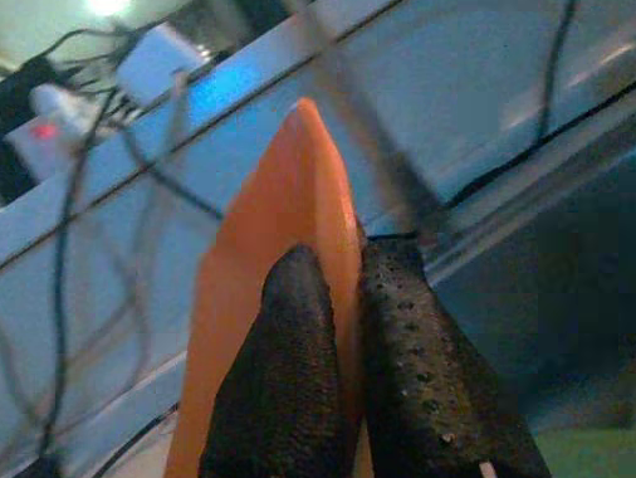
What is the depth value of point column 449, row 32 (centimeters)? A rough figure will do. Close to 45 centimeters.
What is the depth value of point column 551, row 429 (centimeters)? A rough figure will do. Close to 39 centimeters.
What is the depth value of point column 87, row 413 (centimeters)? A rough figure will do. Close to 46 centimeters.
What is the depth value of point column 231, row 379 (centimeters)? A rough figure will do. Close to 7 centimeters.
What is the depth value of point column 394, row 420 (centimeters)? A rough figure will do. Close to 6 centimeters.
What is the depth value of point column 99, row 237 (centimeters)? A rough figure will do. Close to 41 centimeters.
